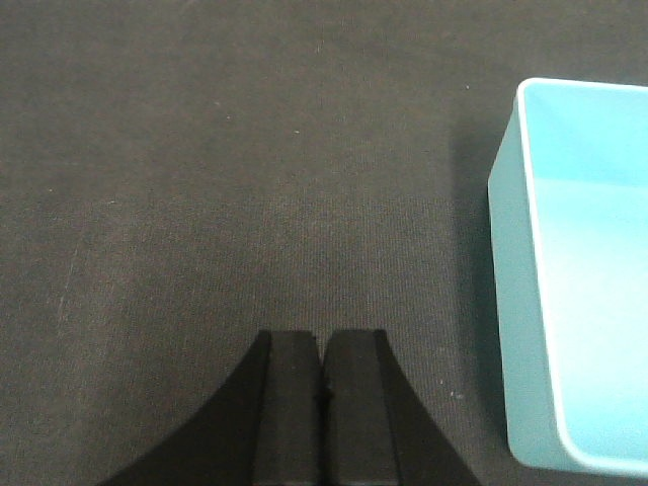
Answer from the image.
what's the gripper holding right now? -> nothing
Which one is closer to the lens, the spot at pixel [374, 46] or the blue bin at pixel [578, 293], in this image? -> The blue bin at pixel [578, 293].
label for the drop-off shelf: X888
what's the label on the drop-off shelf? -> the drop-off shelf's label is X888.
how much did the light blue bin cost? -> i can't tell what the bin cost from a photo.
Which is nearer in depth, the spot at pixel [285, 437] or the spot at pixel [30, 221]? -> The spot at pixel [285, 437].
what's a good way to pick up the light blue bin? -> grip it by one of its side walls near the rim and lift it slowly so it stays level.
